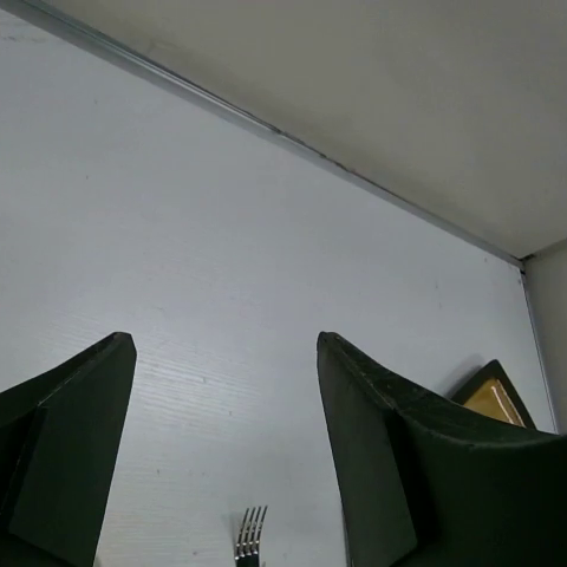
lateral correction for the fork located at (252, 526) ... right
approach-axis distance from the jaw tips to the fork located at (252, 526) ... 15mm
